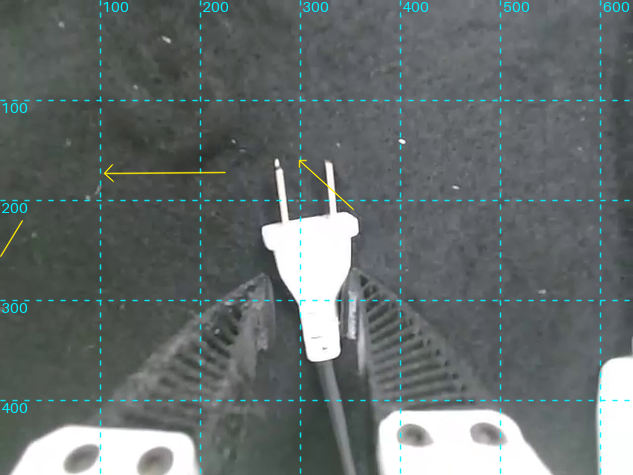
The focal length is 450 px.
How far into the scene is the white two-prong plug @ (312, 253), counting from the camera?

The white two-prong plug @ (312, 253) has a depth from the camera of 114 mm.

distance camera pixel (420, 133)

From the lens, pixel (420, 133) is about 122 mm away.

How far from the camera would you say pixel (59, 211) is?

Pixel (59, 211) lies at roughly 118 mm from the camera.

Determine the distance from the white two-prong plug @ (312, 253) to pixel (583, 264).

The distance of the white two-prong plug @ (312, 253) from pixel (583, 264) is about 80 mm.

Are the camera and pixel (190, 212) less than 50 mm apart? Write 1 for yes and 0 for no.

0

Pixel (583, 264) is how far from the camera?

Relative to the camera, pixel (583, 264) sits at a depth of 130 mm.

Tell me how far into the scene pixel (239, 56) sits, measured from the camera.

The range from the camera to pixel (239, 56) is 116 mm.

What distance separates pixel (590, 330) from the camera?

The camera depth at pixel (590, 330) is 132 mm.

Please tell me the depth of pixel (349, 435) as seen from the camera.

Pixel (349, 435) is at a depth of 131 mm.

